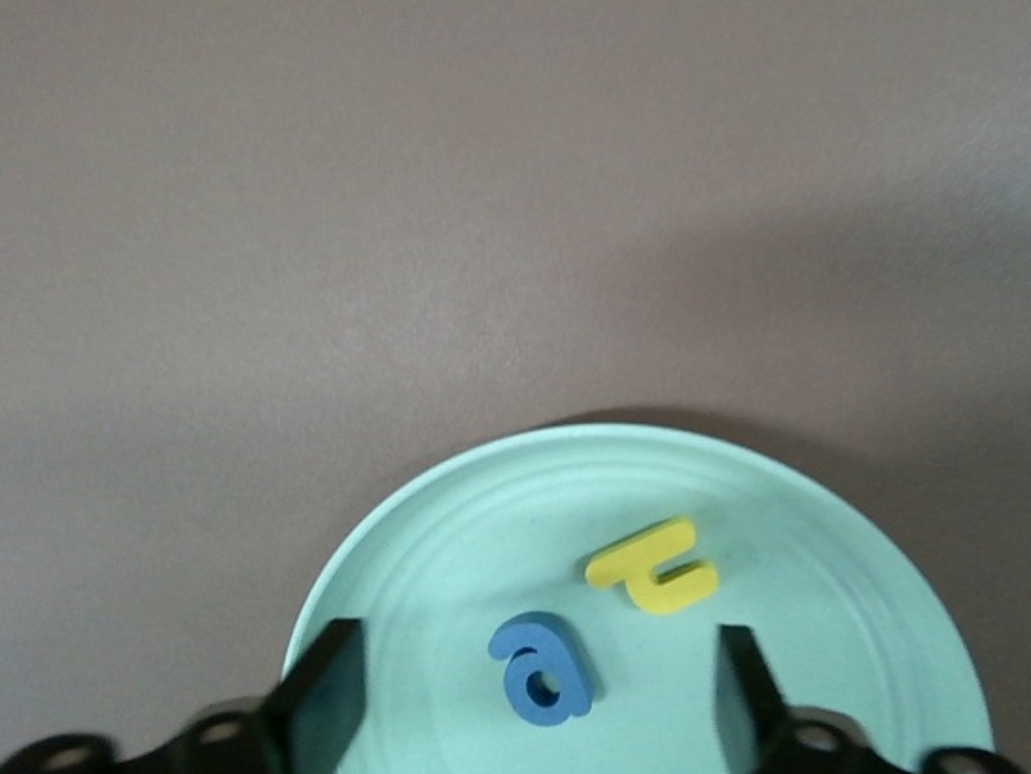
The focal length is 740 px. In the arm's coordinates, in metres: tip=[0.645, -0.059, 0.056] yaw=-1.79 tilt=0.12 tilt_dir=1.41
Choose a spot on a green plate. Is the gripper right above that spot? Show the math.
Green plate: at (827, 615)
Going straight down, the gripper lands at: (575, 583)
Error right in the picture: about 0.073 m
Error up in the picture: about -0.007 m
Picture right, in the arm's axes = (cos(yaw), sin(yaw)) = (cos(-1.79), sin(-1.79)) = (-0.217, -0.976)
Picture up, in the arm's axes = (-sin(yaw), cos(yaw)) = (0.976, -0.217)
Move = error right * picture right + error up * picture up = 0.073 * (-0.217, -0.976) + (-0.007) * (0.976, -0.217) = (-0.023, -0.070) m
Target = tip + move = (0.645, -0.059) + (-0.023, -0.070) = (0.622, -0.129) m
Distance to move = sqrt((-0.023)^2 + (-0.070)^2) = 0.074 m
Lined up (within 0.02 m)? 0.074 >= 0.02, so no
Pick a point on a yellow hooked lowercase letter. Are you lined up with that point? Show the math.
Yellow hooked lowercase letter: at (651, 561)
Going straight down, the gripper lands at: (575, 583)
Error right in the picture: about 0.023 m
Error up in the picture: about 0.010 m
Picture right, in the arm's axes = (cos(yaw), sin(yaw)) = (cos(-1.79), sin(-1.79)) = (-0.217, -0.976)
Picture up, in the arm's axes = (-sin(yaw), cos(yaw)) = (0.976, -0.217)
Move = error right * picture right + error up * picture up = 0.023 * (-0.217, -0.976) + 0.010 * (0.976, -0.217) = (0.005, -0.025) m
Target = tip + move = (0.645, -0.059) + (0.005, -0.025) = (0.650, -0.084) m
Distance to move = sqrt(0.005^2 + (-0.025)^2) = 0.025 m
Lined up (within 0.02 m)? 0.025 >= 0.02, so no
